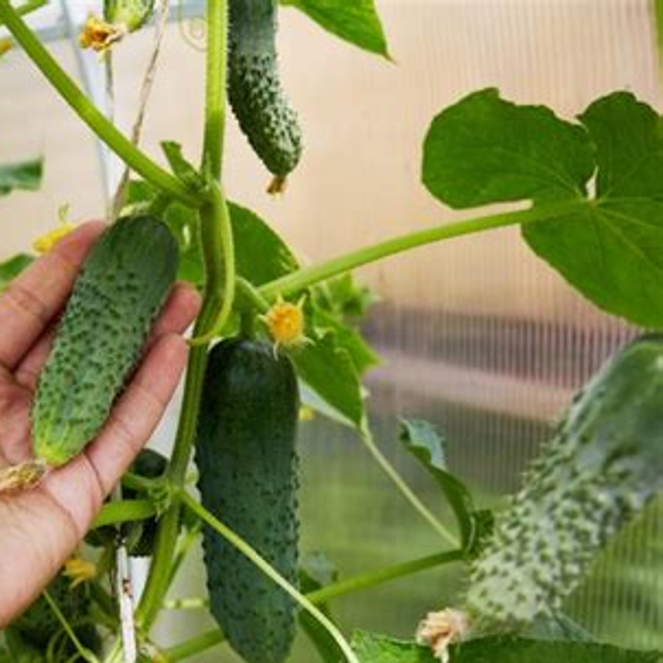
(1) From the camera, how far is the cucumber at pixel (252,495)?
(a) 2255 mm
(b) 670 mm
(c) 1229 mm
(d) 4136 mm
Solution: (b) 670 mm
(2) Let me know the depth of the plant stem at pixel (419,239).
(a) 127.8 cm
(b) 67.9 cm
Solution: (b) 67.9 cm
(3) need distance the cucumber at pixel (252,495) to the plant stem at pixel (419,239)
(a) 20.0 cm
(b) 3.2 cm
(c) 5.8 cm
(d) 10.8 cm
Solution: (d) 10.8 cm
